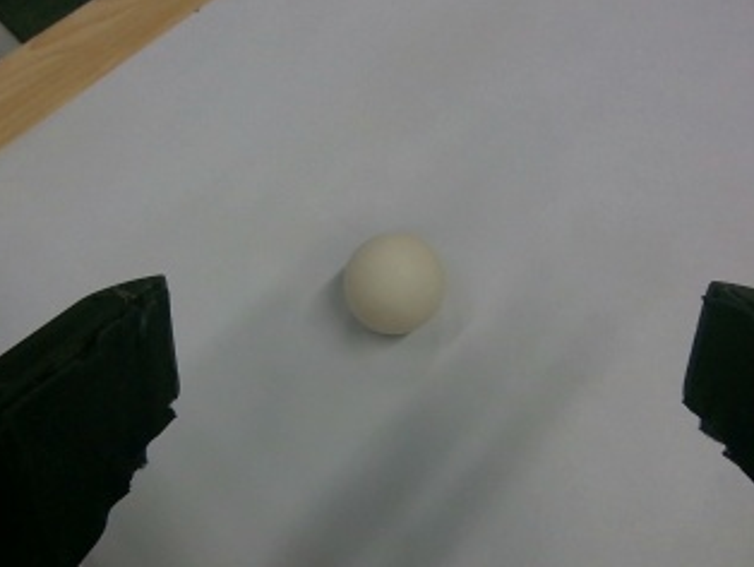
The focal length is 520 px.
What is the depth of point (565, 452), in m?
0.195
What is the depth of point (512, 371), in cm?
21.0
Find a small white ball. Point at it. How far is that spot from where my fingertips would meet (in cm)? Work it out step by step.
Where the fingertips would meet: pixel (426, 313), depth ≈ 11.4 cm
Small white ball: pixel (395, 277), depth ≈ 19.3 cm
Forward = object depth - fingertip depth = 19.3 - 11.4 = 7.9 cm
Right of the fingertips ≈ -0.5 cm
Down from the fingertips ≈ -0.8 cm
Straight-line distance = √(forward² + right² + down²) = √(7.9² + (-0.5)² + (-0.8)²) = 8.0 cm
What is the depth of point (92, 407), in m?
0.067
